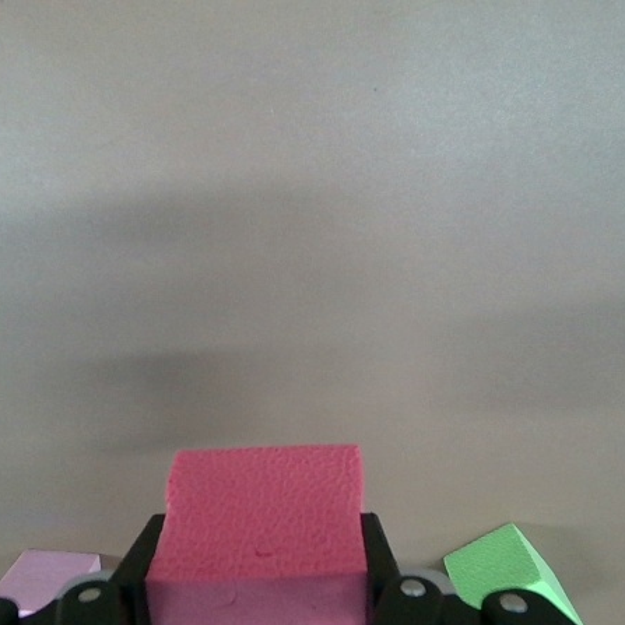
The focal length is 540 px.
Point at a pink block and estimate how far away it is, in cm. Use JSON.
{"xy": [259, 565], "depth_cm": 12.7}
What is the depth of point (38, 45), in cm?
31.1
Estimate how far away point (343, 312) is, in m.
0.35
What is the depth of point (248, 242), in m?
0.34
